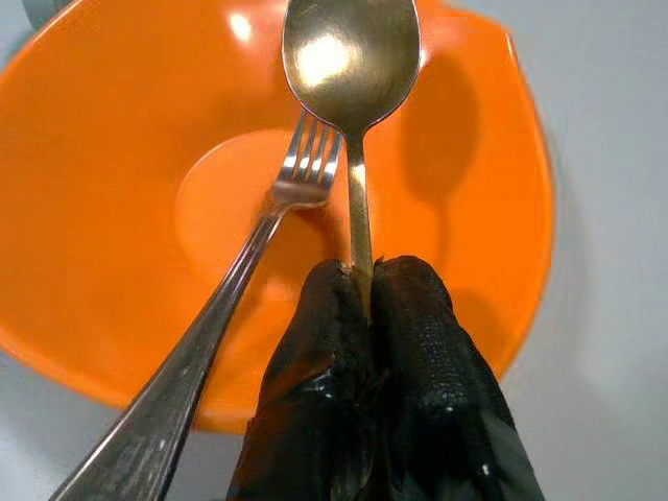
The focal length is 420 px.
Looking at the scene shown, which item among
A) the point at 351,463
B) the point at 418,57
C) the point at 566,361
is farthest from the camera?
the point at 566,361

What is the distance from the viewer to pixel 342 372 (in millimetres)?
62

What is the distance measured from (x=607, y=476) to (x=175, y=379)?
0.474 feet

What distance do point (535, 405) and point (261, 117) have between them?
15.7cm

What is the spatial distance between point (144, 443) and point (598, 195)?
20.7 cm

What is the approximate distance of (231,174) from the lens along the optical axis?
6.86 inches

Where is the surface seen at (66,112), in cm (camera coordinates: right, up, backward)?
(-9.2, 4.6, -14.6)

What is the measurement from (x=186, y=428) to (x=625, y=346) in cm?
16.1

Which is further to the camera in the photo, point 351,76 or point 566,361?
point 566,361

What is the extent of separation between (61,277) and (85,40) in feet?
0.28

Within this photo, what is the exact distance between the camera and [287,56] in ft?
0.39

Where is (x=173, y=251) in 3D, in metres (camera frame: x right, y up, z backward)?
(-0.060, -0.002, -0.160)

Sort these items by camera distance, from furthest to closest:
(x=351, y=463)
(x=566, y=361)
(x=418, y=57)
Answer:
(x=566, y=361) → (x=418, y=57) → (x=351, y=463)

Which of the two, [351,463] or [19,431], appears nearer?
[351,463]

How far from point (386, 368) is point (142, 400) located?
57mm

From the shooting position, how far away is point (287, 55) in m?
0.12

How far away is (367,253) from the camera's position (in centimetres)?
10.0

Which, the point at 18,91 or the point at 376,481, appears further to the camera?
the point at 18,91

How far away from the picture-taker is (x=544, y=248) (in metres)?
0.12

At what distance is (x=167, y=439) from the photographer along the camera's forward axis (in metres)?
0.09

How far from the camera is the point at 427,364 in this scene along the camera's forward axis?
62mm

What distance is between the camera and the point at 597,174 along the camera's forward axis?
20.5 centimetres

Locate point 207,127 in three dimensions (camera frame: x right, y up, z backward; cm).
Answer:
(-5.4, 5.0, -17.9)
